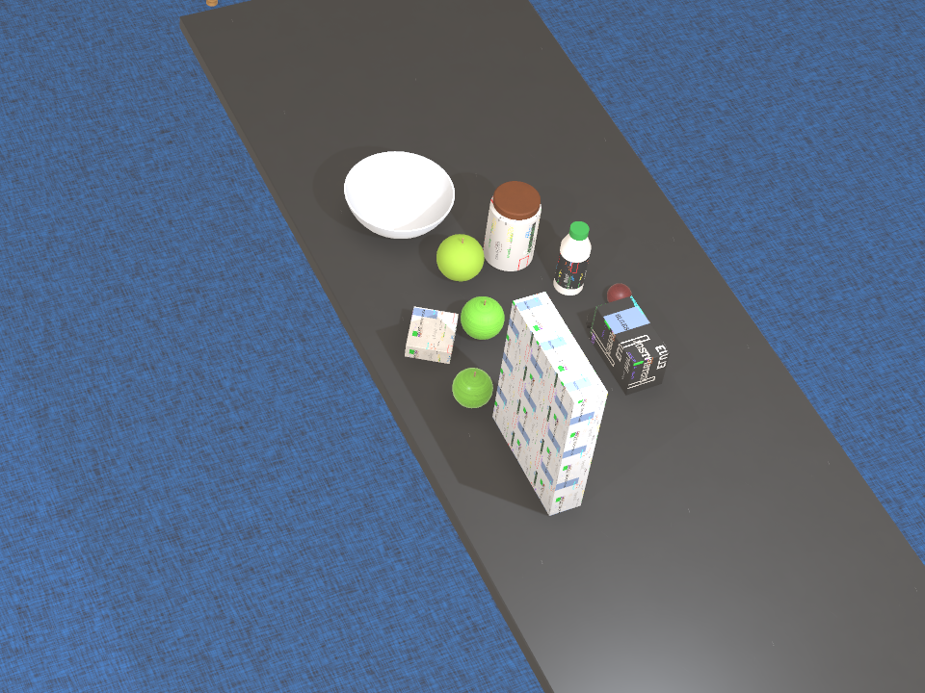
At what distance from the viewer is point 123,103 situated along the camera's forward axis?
4789 millimetres

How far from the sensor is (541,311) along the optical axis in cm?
295.4

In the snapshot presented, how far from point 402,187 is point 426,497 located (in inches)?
35.96

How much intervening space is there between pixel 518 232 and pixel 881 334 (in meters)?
1.524

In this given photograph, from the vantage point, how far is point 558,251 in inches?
133.94

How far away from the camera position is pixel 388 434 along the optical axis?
4253mm

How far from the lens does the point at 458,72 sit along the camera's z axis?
3.652m

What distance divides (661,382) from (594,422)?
35.0cm

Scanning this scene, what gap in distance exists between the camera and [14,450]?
4.137 meters

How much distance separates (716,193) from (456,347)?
66.26 inches

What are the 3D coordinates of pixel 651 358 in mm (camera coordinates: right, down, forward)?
(288, 18, 3174)

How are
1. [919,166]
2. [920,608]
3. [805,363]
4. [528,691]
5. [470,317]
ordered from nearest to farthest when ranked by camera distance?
[920,608] → [470,317] → [528,691] → [805,363] → [919,166]

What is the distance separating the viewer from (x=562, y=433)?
2.927m

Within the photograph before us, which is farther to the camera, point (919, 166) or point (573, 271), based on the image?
point (919, 166)

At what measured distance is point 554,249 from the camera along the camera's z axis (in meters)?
3.404

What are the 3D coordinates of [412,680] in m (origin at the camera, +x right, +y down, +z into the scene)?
(-0.093, 0.624, 3.890)

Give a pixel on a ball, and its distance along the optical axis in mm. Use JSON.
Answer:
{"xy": [618, 292], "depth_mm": 3307}

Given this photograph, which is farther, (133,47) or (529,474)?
(133,47)
